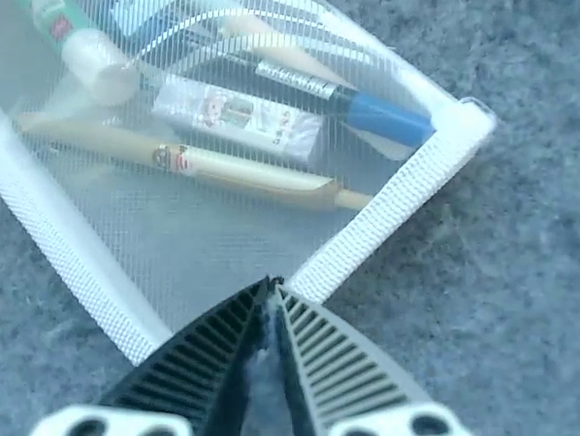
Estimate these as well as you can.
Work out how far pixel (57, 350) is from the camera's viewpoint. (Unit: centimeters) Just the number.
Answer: 15.9
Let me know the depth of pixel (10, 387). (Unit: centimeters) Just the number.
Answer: 16.2
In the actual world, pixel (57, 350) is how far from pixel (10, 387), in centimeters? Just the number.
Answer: 2.5
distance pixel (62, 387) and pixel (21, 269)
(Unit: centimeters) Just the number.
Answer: 5.1
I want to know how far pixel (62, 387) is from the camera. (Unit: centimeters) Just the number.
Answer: 15.4
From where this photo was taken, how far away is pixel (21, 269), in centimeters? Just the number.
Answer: 17.3
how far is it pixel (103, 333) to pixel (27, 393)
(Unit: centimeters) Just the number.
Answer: 3.7
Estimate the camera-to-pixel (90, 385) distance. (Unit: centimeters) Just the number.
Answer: 15.2
